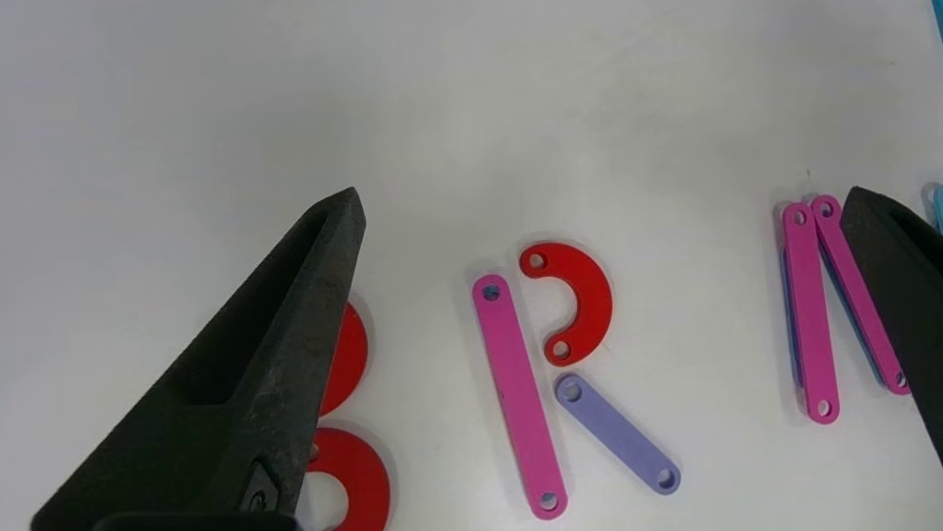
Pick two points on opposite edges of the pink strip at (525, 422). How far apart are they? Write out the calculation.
Real size ≈ 13.1 cm
Endpoints: (486, 276), (551, 518)
Size in the image = √((551 - 486)² + (518 - 276)²) = 251 px
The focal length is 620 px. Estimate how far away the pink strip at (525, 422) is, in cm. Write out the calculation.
Distance from the camera = focal length · real size / size in the image = 620 · 13.1 / 251 = 32.4 cm
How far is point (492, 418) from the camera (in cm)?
32.9
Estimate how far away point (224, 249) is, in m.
0.316
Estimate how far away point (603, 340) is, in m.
0.346
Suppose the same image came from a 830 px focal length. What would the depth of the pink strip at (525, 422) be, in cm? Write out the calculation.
Distance from the camera = focal length · real size / size in the image = 830 · 13.1 / 251 = 43.3 cm
